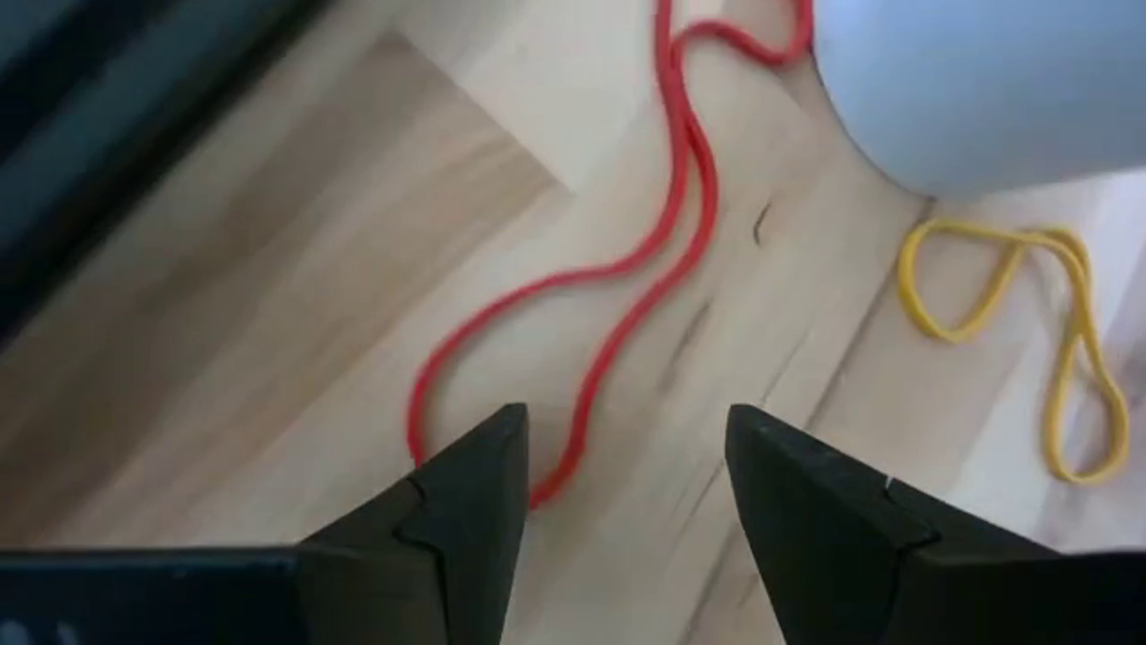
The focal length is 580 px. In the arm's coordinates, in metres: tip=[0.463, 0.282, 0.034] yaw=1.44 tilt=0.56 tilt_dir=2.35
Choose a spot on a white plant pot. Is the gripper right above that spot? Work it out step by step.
White plant pot: at (989, 88)
Going straight down, the gripper lands at: (611, 425)
Gap right in the picture ≈ 0.066 m
Gap up in the picture ≈ 0.066 m
Picture right, in the arm's axes = (cos(yaw), sin(yaw)) = (cos(1.44), sin(1.44)) = (0.130, 0.991)
Picture up, in the arm's axes = (-sin(yaw), cos(yaw)) = (-0.991, 0.130)
Move = gap right * picture right + gap up * picture up = 0.066 * (0.130, 0.991) + 0.066 * (-0.991, 0.130) = (-0.057, 0.074) m
Target = tip + move = (0.463, 0.282) + (-0.057, 0.074) = (0.406, 0.356) m
Length of the move = sqrt((-0.057)^2 + 0.074^2) = 0.093 m
Lined up (within 0.02 m)? 0.093 >= 0.02, so no
